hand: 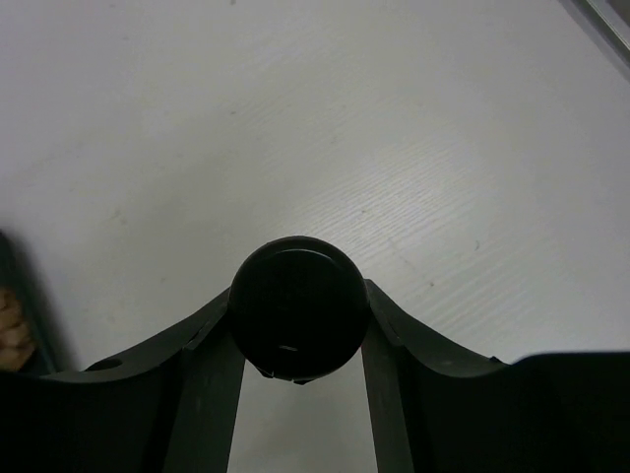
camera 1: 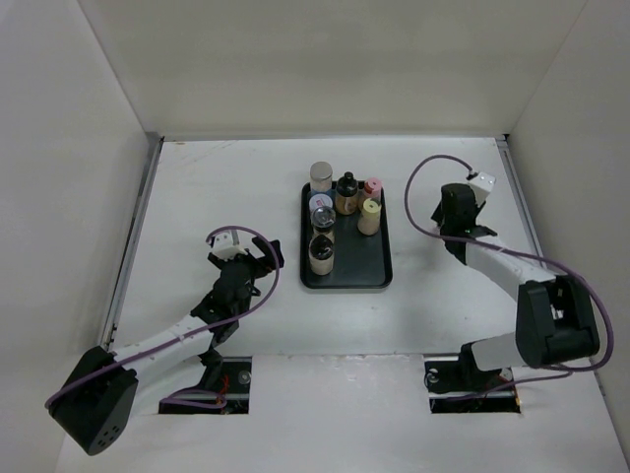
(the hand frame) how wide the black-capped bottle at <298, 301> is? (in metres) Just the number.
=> 0.041
